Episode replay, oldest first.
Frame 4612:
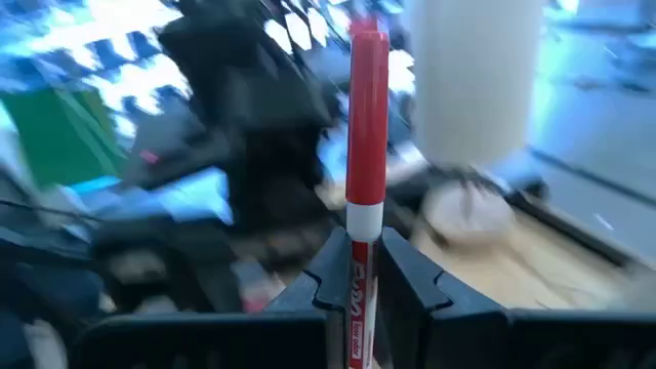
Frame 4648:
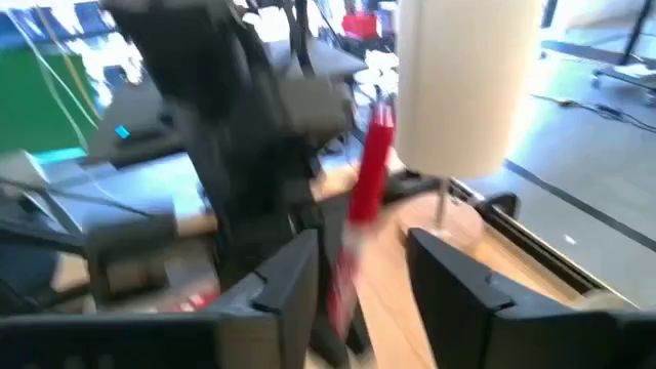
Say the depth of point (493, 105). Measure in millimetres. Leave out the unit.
383

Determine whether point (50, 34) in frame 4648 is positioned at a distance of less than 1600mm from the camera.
no

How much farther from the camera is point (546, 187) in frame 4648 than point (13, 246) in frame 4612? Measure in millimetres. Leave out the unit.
1646

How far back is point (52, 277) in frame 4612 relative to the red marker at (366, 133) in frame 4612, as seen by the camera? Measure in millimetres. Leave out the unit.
365

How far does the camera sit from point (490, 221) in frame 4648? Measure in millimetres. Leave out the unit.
590

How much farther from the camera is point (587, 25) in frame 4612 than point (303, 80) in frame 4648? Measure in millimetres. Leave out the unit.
3424

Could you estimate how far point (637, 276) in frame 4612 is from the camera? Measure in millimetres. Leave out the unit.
366

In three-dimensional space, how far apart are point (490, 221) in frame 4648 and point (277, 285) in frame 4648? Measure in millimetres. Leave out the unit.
598

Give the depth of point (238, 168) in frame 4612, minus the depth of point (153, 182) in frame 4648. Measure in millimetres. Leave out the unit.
-2273

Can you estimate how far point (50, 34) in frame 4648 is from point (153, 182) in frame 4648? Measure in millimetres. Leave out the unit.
1365

